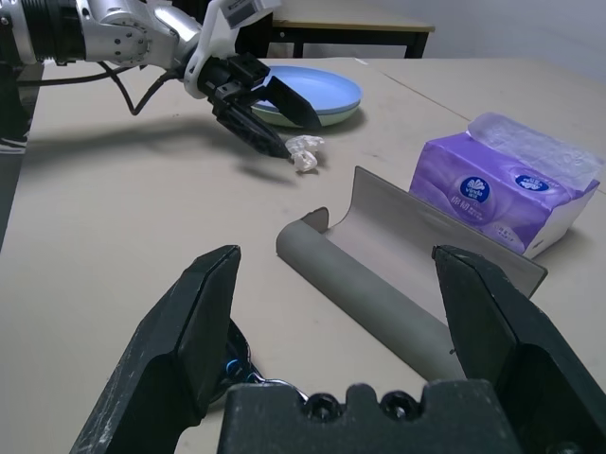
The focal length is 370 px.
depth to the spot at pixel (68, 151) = 36.2 cm
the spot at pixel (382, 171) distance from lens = 41.0 cm
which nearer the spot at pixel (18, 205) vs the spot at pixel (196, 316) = The spot at pixel (196, 316)
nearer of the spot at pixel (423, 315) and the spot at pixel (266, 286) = The spot at pixel (423, 315)
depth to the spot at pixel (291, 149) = 39.0 cm
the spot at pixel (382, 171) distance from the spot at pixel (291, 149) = 10.3 cm
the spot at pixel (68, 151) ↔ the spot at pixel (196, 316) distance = 35.3 cm
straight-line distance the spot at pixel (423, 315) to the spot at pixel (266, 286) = 10.2 cm
